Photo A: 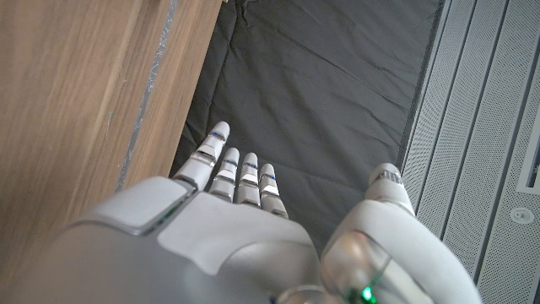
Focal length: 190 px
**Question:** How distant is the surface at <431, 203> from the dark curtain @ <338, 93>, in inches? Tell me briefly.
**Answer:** Approximately 47.5 inches.

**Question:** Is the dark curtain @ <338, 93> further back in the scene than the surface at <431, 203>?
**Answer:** Nope

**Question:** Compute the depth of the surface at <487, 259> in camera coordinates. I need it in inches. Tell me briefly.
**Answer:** Roughly 41.0 inches from the viewpoint.

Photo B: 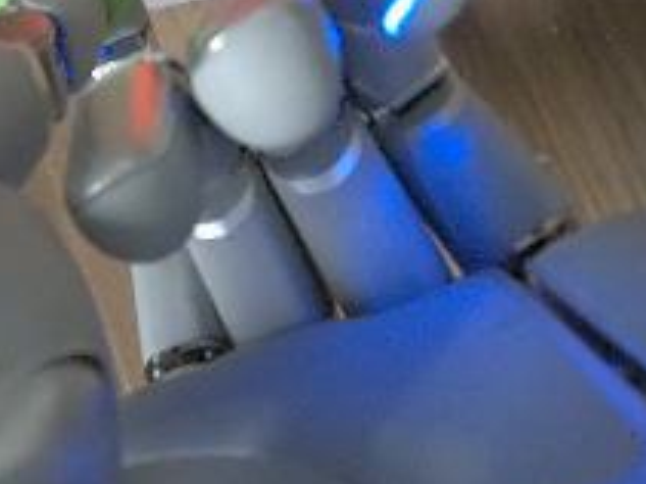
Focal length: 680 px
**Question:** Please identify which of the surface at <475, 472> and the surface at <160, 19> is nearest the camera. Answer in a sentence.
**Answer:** I'd say the surface at <475, 472>.

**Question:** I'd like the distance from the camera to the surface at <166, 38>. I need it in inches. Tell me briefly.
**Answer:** Estimated at 12.4 inches.

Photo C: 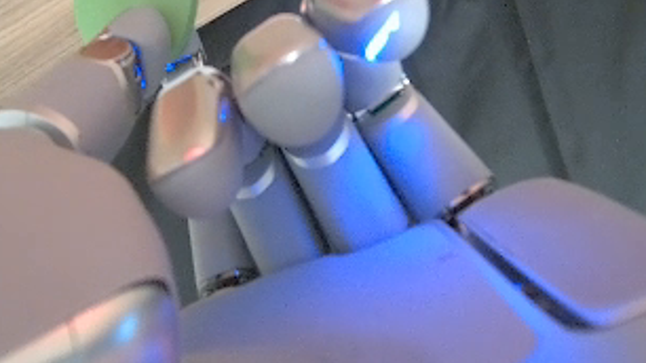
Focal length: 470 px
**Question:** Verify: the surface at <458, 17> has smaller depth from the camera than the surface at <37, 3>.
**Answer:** Nope

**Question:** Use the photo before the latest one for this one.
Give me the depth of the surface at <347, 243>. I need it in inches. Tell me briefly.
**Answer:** Roughly 3.9 inches from the viewpoint.

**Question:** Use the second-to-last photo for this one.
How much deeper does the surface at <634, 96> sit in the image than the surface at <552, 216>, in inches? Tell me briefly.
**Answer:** Approximately 3.1 inches.

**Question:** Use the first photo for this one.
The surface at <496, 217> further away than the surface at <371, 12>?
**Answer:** Yep

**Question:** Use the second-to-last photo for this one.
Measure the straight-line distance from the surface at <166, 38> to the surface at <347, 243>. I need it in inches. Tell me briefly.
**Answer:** Close to 9.8 inches.

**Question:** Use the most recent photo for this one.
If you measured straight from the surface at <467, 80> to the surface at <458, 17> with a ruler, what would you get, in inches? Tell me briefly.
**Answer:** Somewhere around 2.3 inches.

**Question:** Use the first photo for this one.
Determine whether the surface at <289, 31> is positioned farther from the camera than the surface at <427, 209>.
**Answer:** Nope

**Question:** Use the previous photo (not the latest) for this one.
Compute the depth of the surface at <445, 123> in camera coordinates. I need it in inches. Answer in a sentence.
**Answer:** It's roughly 4.0 inches from the lens.

